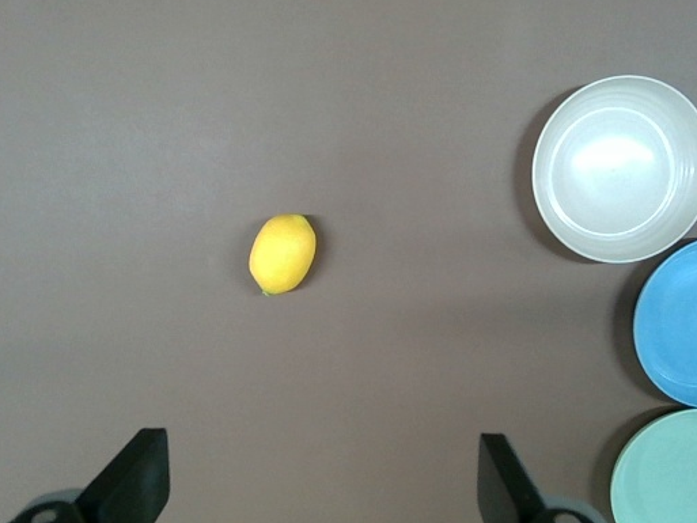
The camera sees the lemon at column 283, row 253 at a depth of 0.530 metres.
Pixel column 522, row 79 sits 0.564 metres from the camera.
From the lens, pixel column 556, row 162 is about 0.566 metres away.
